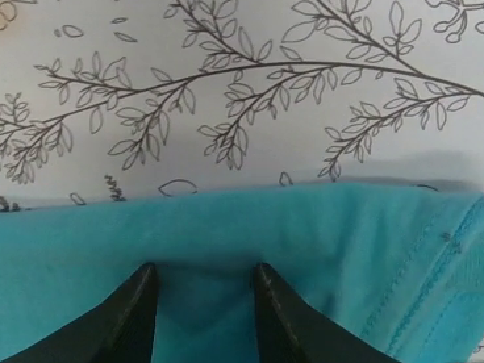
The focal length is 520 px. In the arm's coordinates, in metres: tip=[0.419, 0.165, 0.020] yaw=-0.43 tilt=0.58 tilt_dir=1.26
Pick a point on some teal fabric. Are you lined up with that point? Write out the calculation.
Teal fabric: at (414, 268)
Going straight down, the gripper lands at: (205, 273)
Offset right in the picture ≈ 0.058 m
Offset up in the picture ≈ 0.005 m
Picture right, in the arm's axes = (cos(yaw), sin(yaw)) = (cos(-0.43), sin(-0.43)) = (0.909, -0.417)
Picture up, in the arm's axes = (-sin(yaw), cos(yaw)) = (0.417, 0.909)
Move = offset right · picture right + offset up · picture up = 0.058 · (0.909, -0.417) + 0.005 · (0.417, 0.909) = (0.055, -0.020) m
New position = tip + move = (0.419, 0.165) + (0.055, -0.020) = (0.474, 0.145) m
Distance to move = √(0.055² + (-0.020)²) = 0.059 m
Lined up (within 0.02 m)? 0.059 ≥ 0.02, so no
